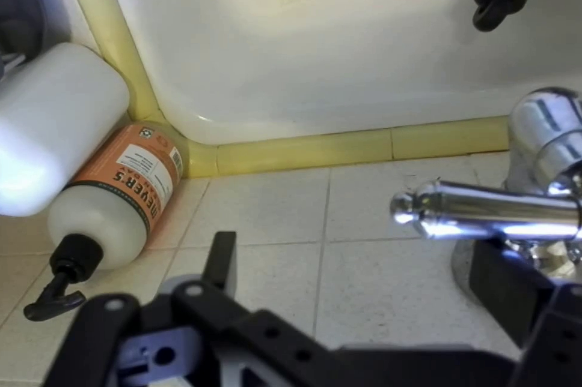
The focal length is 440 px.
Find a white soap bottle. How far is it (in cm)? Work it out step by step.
Pixel: (108, 206)
Opposite edges: (60, 194), (134, 257)
Span in pixels = sqrt((134 - 60)^2 + (257 - 194)^2) = 97 px
Physical span ≈ 6.4 cm
Depth = focal length * physical span / span in pixels = 440 * 6.4 / 97 = 29.0 cm
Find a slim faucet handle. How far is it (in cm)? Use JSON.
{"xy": [453, 211], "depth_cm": 13.9}
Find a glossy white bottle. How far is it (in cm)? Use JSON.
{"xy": [23, 136], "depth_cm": 25.7}
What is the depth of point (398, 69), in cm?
35.1
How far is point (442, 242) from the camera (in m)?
0.283
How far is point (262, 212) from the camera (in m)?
0.344
